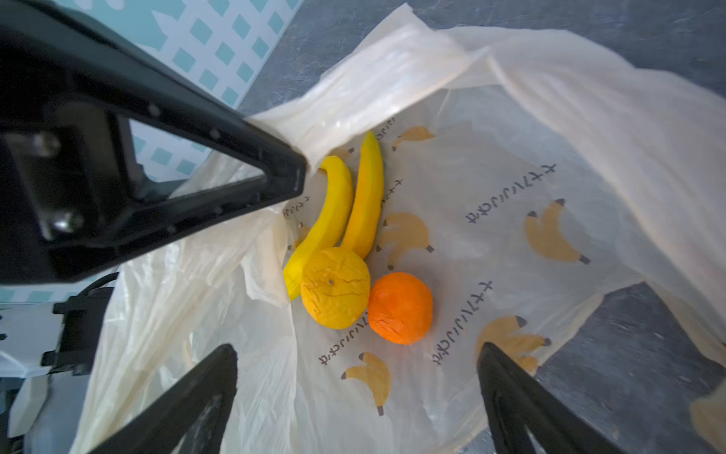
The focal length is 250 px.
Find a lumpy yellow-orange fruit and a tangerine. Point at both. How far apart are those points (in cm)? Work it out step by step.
Lumpy yellow-orange fruit: pixel (335, 293), depth ~ 22.0 cm
Tangerine: pixel (400, 309), depth ~ 22.3 cm
Difference across the image ~ 5.9 cm
Depth difference = 22.3 - 22.0 = 0.3 cm
Distance = sqrt(difference across the image**2 + depth difference**2) = sqrt(5.9**2 + 0.3**2) = 5.9 cm
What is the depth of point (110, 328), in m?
0.103
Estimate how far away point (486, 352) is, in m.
0.090
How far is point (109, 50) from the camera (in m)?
0.064
